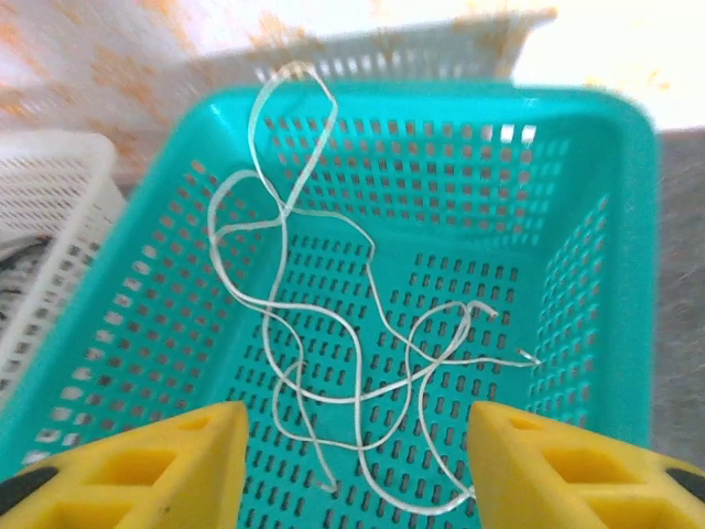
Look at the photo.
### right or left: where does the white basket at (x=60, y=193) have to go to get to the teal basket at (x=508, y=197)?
Right

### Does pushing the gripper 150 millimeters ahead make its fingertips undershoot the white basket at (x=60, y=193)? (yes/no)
Yes

